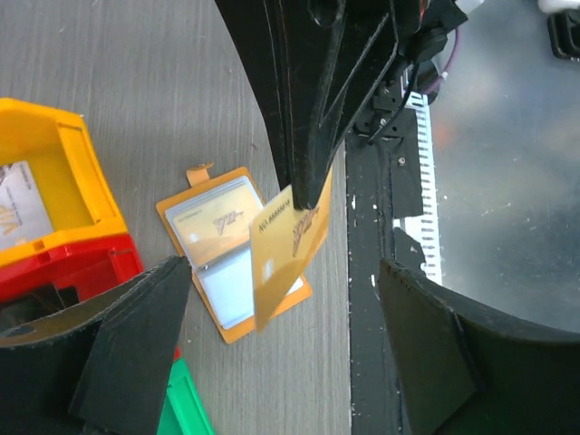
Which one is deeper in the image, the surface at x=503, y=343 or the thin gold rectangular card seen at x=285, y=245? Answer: thin gold rectangular card seen at x=285, y=245
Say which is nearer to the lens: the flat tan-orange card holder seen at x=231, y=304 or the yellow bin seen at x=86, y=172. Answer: yellow bin
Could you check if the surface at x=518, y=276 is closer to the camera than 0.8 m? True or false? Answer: true
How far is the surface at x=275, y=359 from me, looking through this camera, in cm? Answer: 37
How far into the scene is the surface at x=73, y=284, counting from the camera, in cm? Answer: 32
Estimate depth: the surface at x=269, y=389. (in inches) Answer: 14
